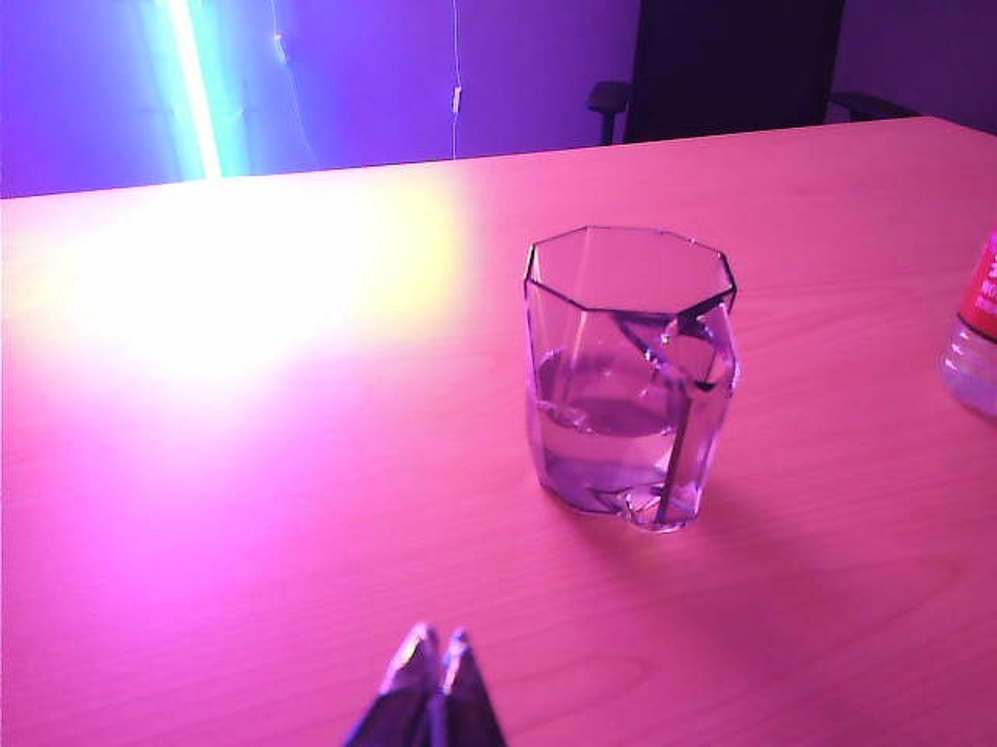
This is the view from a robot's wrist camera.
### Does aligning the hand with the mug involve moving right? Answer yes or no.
yes

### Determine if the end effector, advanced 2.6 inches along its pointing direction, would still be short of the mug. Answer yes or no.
yes

